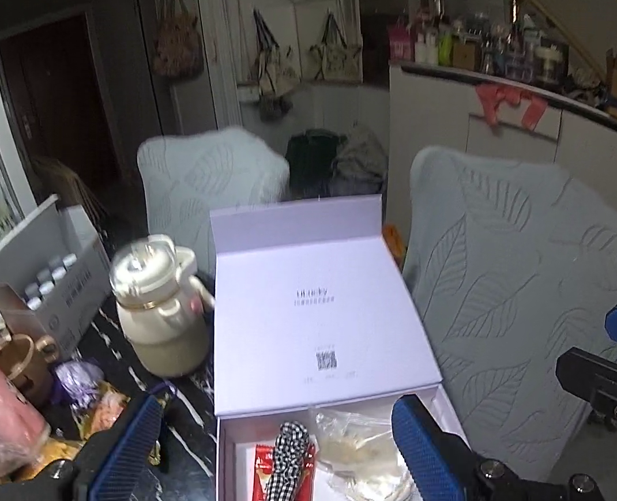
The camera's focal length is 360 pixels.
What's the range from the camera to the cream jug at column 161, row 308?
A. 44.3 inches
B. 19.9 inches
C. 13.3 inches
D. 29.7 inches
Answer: C.
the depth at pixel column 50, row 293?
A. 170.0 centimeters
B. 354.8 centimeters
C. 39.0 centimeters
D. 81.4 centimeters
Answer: C.
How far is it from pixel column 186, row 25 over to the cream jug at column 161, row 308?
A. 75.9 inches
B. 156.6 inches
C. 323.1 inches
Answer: A.
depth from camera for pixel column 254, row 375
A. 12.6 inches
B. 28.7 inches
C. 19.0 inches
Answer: A.
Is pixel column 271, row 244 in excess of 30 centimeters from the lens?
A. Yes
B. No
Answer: A.
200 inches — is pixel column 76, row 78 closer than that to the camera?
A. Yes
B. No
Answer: A.
